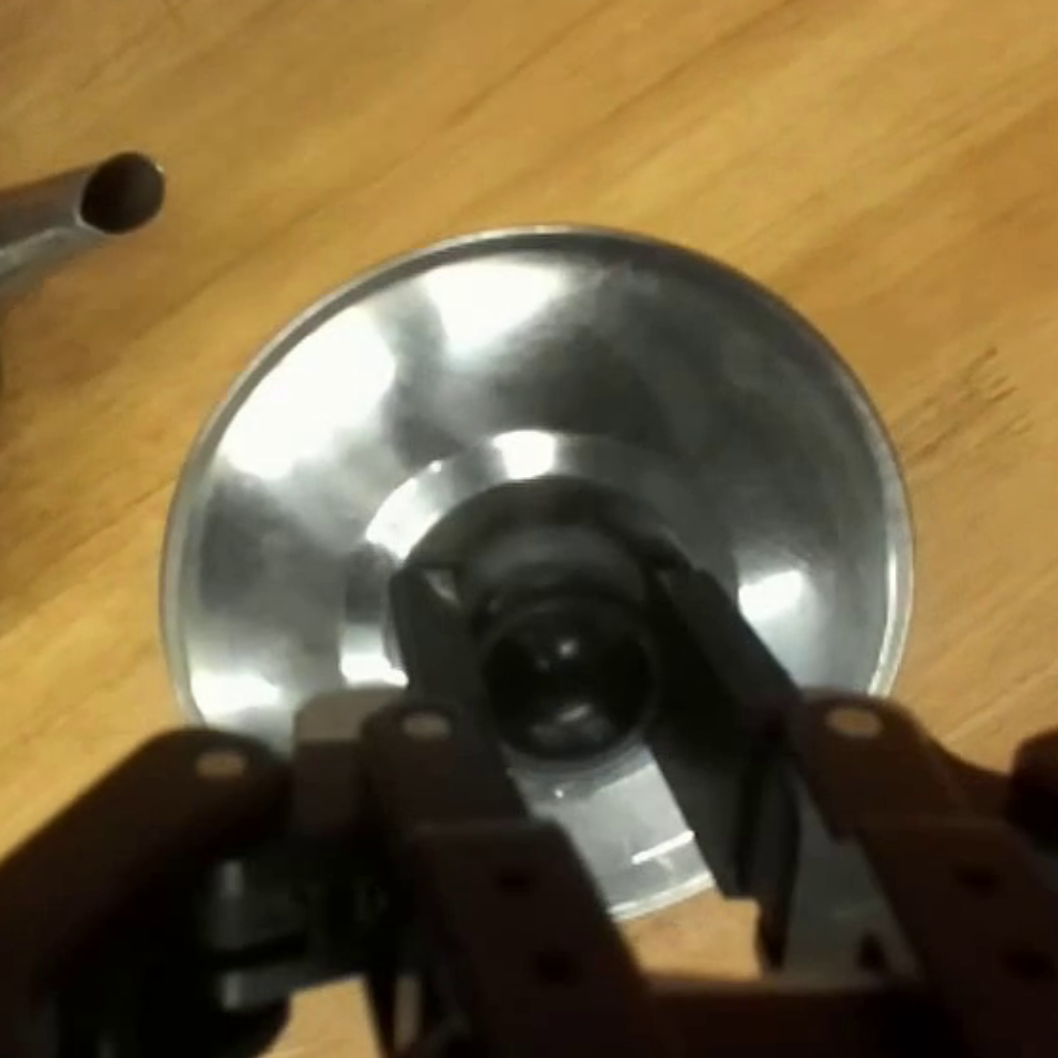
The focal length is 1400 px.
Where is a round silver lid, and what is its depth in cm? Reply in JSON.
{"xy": [543, 352], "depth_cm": 17.0}
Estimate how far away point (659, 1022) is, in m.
0.082
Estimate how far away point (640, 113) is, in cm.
29.6
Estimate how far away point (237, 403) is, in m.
0.177
